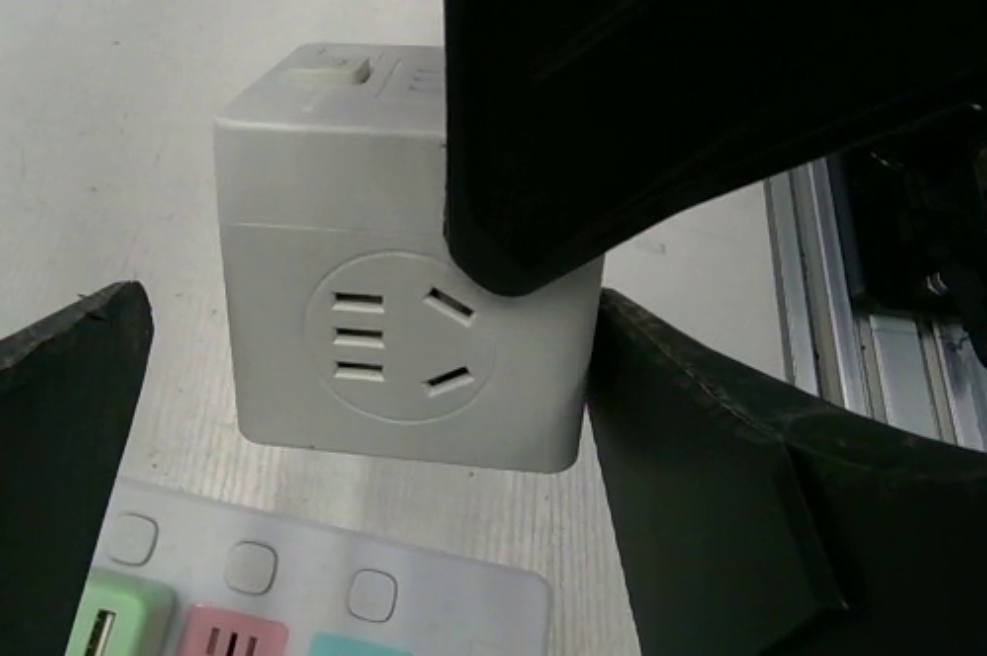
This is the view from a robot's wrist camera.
- If a person carried the white power strip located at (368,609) to the white cube adapter plug, would they be moving it farther from the camera or closer to the camera?
- closer
- The white cube adapter plug doesn't move. Which direction in the frame, up or down, does the white power strip have to travel to reach it?
- up
